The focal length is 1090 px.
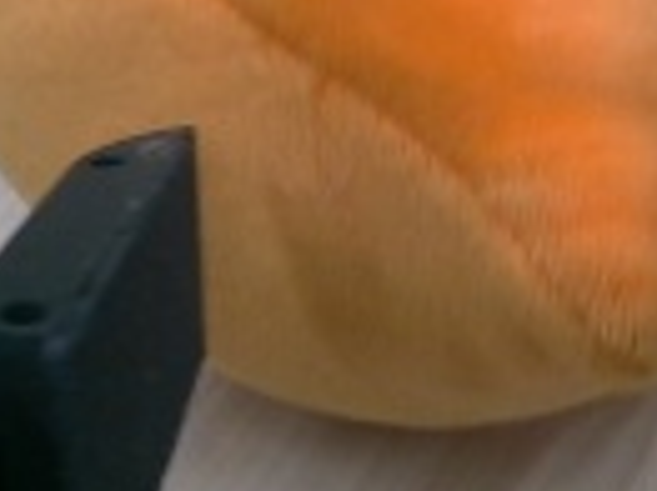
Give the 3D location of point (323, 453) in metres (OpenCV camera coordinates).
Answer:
(0.000, 0.031, 0.166)

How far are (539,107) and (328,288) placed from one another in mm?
27

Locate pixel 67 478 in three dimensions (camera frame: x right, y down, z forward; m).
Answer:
(-0.016, 0.014, 0.069)

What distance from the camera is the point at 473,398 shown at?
12.4 centimetres

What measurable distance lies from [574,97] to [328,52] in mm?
25

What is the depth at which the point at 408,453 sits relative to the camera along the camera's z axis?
165 millimetres

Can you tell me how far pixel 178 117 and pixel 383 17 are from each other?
0.073 feet

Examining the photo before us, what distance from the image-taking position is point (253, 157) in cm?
9.7

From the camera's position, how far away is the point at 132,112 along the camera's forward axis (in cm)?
9.9

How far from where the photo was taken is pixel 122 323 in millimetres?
77

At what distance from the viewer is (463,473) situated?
16.2 cm

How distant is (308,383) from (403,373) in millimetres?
11

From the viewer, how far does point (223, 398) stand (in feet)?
0.569

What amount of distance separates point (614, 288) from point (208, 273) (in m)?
0.041

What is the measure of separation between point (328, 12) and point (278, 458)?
0.087 meters

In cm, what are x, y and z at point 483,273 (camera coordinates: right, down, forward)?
(1.6, 0.3, 11.0)

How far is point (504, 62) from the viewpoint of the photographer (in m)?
0.104

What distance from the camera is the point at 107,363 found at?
7.4 cm
